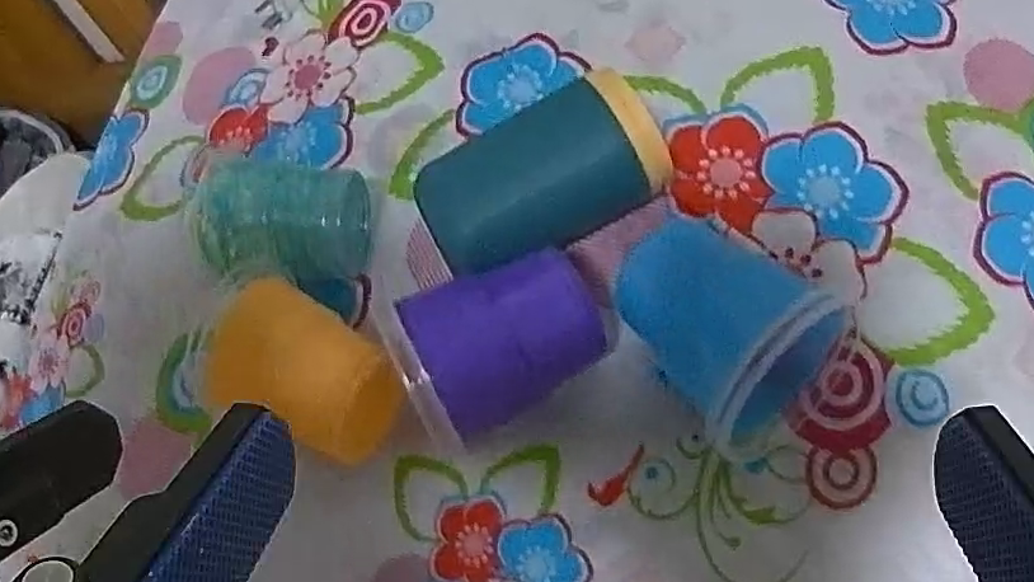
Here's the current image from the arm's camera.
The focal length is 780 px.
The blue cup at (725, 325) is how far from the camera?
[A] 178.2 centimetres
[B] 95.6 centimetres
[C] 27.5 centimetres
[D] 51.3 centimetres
[C]
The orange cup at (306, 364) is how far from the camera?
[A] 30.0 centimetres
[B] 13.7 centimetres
[A]
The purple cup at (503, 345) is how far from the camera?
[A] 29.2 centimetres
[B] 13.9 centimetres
[A]
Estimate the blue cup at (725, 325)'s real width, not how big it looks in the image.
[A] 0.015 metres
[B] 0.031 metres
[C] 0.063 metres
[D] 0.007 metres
[C]
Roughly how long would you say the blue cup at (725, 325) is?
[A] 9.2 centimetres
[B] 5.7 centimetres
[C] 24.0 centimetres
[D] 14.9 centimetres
[A]
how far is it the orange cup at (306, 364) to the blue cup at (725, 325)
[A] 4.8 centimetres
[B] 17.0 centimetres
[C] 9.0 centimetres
[B]
